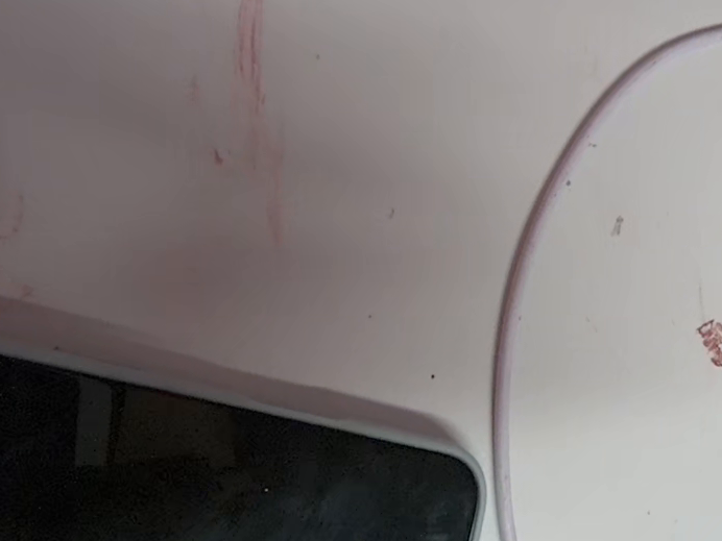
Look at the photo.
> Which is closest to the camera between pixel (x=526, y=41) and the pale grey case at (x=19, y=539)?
The pale grey case at (x=19, y=539).
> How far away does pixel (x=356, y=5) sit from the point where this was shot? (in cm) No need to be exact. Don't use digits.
Nineteen centimetres.
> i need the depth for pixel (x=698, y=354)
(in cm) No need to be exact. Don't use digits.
Twenty centimetres.
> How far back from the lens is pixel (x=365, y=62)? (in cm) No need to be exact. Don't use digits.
Nineteen centimetres.
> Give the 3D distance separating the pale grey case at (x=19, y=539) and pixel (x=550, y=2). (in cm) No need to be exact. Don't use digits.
Eighteen centimetres.
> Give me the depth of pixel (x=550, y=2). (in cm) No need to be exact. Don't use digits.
Twenty centimetres.
